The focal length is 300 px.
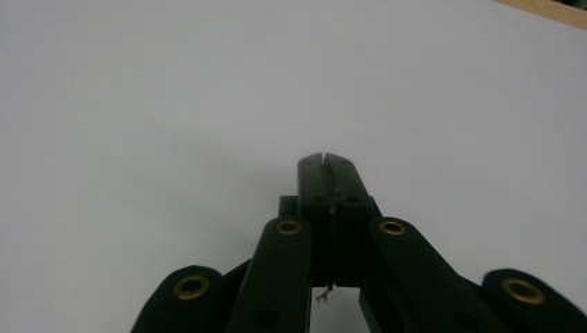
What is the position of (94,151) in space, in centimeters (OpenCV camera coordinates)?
(-10.3, -0.7, 15.6)

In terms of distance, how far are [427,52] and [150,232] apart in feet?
0.750

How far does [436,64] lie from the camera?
22.6cm

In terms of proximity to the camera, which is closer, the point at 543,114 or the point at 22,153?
the point at 22,153

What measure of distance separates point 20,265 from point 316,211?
0.130 meters

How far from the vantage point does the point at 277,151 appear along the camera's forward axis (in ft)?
0.548

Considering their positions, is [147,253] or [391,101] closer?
[147,253]

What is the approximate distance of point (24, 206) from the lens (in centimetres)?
13.7

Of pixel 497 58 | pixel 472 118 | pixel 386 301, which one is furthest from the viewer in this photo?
pixel 497 58

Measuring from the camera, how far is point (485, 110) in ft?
0.668

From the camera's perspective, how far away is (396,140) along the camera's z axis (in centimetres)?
18.0

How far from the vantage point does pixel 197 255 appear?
13.3 cm

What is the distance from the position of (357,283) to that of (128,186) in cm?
12.1

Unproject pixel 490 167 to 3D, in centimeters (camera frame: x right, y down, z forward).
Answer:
(11.7, 0.1, 17.7)

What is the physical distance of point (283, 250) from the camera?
0.213 feet

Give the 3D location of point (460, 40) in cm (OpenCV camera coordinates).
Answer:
(13.8, -10.3, 24.7)

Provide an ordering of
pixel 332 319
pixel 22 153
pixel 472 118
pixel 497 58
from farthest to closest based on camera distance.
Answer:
1. pixel 497 58
2. pixel 472 118
3. pixel 22 153
4. pixel 332 319

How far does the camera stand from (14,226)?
132 millimetres

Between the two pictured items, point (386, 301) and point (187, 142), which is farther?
point (187, 142)

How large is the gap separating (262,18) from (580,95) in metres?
0.247

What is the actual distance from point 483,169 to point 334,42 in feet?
0.445

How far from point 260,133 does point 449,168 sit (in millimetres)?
110

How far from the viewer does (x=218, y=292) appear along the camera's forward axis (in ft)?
0.187
